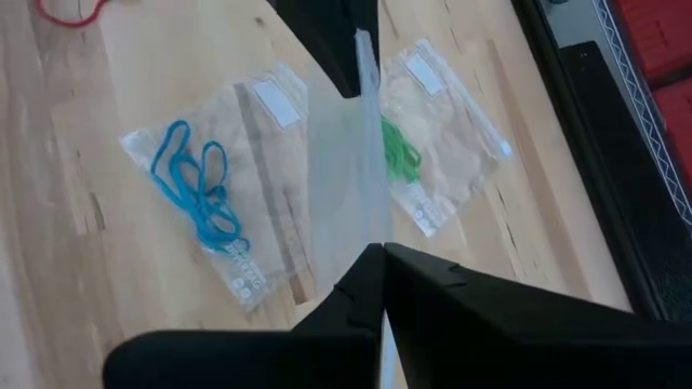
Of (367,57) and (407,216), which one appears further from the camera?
(407,216)

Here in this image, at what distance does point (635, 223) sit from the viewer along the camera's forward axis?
63.3 centimetres

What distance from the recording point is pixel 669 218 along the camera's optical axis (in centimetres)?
66.6

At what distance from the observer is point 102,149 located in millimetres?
261

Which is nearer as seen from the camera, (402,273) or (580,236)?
(402,273)

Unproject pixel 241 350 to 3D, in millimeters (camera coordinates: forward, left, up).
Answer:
(35, 11, -15)

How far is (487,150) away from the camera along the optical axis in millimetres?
373

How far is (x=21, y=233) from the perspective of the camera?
23.5 centimetres

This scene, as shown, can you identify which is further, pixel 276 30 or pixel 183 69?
pixel 276 30

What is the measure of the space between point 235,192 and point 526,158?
312mm

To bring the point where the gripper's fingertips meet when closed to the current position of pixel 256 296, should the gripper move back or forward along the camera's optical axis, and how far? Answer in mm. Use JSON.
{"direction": "forward", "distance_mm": 163}

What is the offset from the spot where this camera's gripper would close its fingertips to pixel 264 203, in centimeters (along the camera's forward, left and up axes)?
(18.1, 8.0, 1.3)

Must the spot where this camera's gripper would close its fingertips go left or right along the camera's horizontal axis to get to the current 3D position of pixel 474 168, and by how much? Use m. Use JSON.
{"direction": "right", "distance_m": 0.120}

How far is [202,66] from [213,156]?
81 millimetres

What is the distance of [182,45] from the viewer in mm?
297

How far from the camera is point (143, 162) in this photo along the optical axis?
0.268 metres

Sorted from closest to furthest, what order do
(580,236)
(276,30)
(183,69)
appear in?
(183,69)
(276,30)
(580,236)

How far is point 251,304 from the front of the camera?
0.887ft

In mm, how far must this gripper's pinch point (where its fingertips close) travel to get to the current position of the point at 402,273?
26

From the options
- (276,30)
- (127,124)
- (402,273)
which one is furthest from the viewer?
(276,30)

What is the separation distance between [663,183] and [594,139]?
0.435 meters

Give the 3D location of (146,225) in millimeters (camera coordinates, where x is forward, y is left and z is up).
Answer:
(259, 150, -21)

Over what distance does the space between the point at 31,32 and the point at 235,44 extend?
147 millimetres

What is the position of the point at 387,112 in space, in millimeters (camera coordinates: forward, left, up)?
(343, -39, 82)

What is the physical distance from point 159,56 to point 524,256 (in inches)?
15.35

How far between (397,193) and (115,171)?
0.231 meters

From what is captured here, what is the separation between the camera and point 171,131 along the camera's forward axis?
0.277 meters
